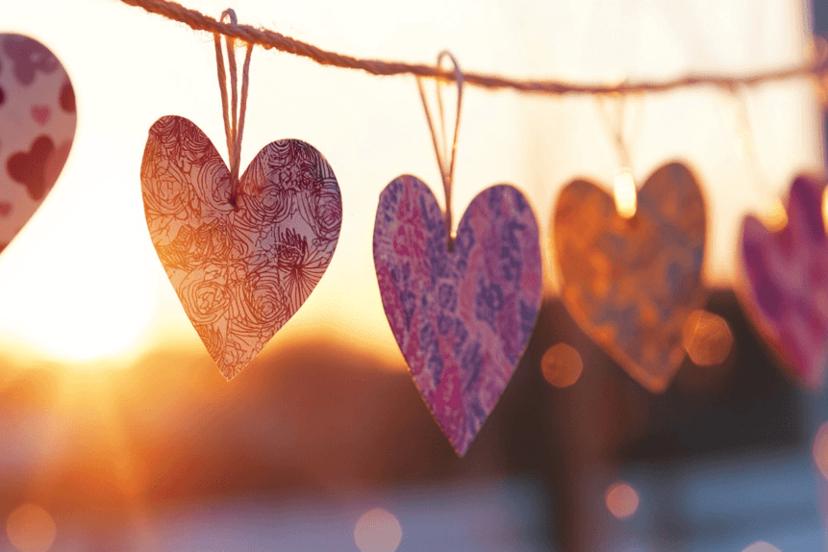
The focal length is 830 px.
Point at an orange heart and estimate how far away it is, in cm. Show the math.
Position in the image: (635, 269)
Edges: (640, 384), (651, 175)
Size in pixels = √((651 - 640)² + (384 - 175)²) = 209 px
True size ≈ 7.1 cm
Depth = focal length · true size / size in pixels = 830 · 7.1 / 209 = 28.2 cm
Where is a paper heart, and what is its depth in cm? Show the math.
Position in the image: (458, 295)
Edges: (420, 181), (464, 453)
Size in pixels = √((464 - 420)² + (453 - 181)²) = 276 px
True size ≈ 7.7 cm
Depth = focal length · true size / size in pixels = 830 · 7.7 / 276 = 23.2 cm
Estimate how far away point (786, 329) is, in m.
0.317
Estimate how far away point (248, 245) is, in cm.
19.8
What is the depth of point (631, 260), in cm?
28.2
